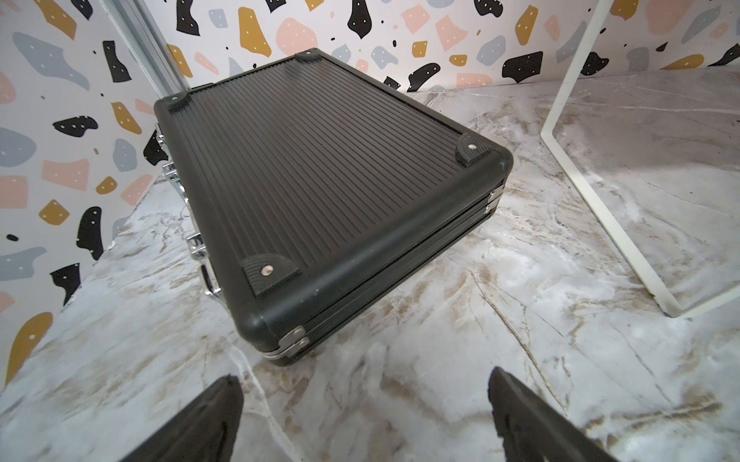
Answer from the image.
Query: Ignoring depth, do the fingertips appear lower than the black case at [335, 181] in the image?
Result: Yes.
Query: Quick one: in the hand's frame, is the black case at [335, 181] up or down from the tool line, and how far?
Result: Shift 4 centimeters up.
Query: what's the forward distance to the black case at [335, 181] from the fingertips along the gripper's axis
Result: Approximately 11 centimeters.
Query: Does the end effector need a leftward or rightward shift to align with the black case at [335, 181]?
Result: Going by the photo, left.
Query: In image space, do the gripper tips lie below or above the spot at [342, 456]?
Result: The gripper tips appear above the spot at [342, 456] in the image.
